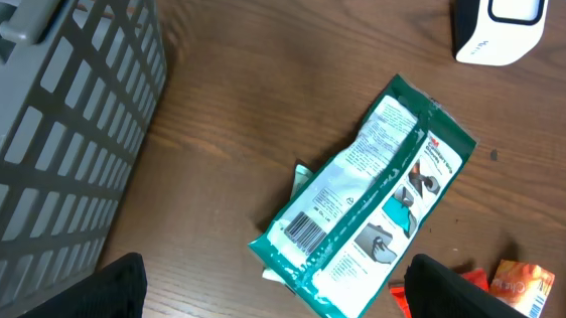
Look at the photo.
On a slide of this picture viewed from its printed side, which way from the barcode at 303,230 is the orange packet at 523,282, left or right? right
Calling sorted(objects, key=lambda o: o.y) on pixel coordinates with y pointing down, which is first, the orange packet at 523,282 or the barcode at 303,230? the barcode
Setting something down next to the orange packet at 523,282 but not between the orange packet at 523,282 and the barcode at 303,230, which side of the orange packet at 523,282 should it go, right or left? right
